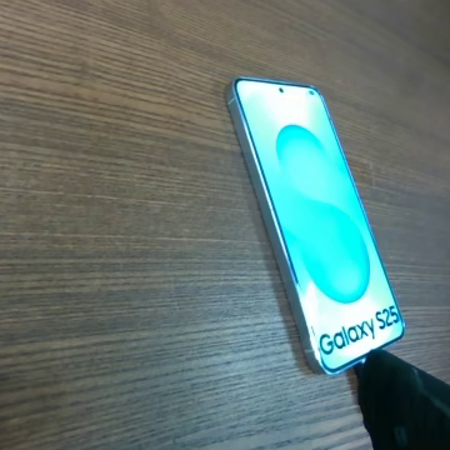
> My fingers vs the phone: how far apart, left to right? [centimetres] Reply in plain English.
8.4 centimetres to the right, more or less.
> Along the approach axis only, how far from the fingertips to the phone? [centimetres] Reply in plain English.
Looks like 8.3 centimetres.
